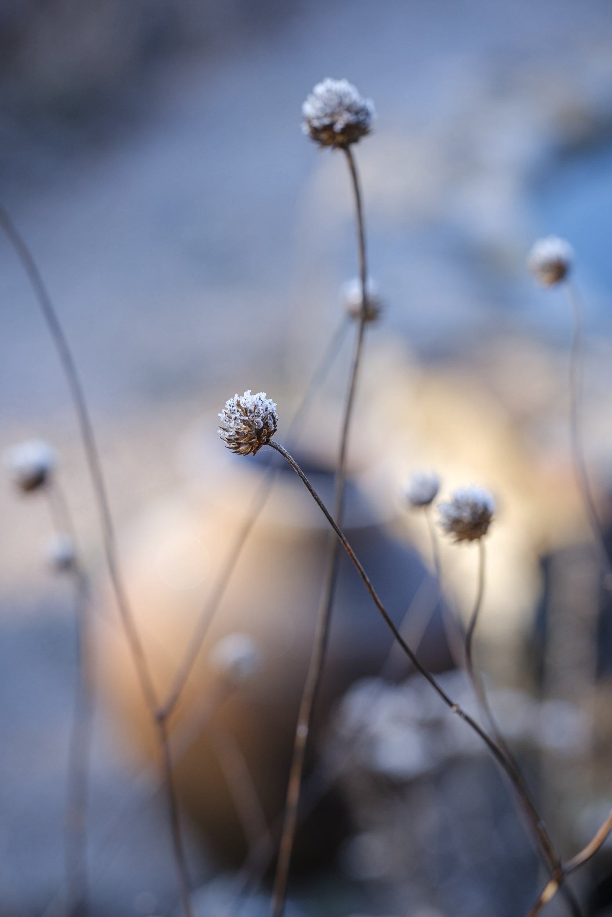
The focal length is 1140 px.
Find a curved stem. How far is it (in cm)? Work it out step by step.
Location: (425, 674)
Edge pixels: (271, 443), (553, 854)
Span in pixels = sqrt((553 - 271)^2 + (854 - 443)^2) = 498 px
Real span ≈ 10.0 cm
Distance from the camera = focal length * real span / span in pixels = 1140 * 10.0 / 498 = 22.9 cm
